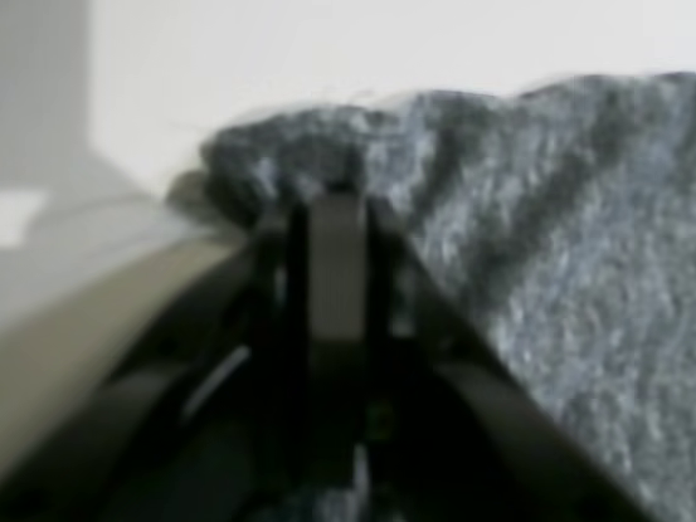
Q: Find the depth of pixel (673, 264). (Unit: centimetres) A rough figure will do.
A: Looks like 14 centimetres.
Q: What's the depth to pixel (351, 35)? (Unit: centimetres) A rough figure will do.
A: 13 centimetres from the camera.
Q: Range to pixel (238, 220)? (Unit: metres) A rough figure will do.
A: Close to 0.13 metres.
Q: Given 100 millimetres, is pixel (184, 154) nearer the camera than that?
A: no
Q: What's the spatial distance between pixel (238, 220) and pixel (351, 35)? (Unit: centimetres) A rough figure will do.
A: ~4 centimetres
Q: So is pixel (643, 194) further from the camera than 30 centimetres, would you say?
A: no
